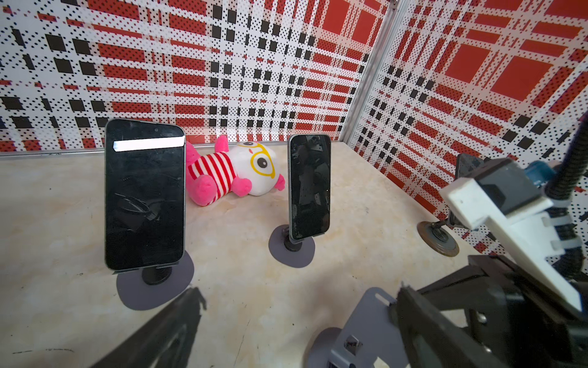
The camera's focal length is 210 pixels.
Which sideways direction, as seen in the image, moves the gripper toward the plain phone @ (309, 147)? right
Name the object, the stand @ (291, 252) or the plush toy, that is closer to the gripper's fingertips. stand
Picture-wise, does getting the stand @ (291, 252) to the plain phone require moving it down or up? up
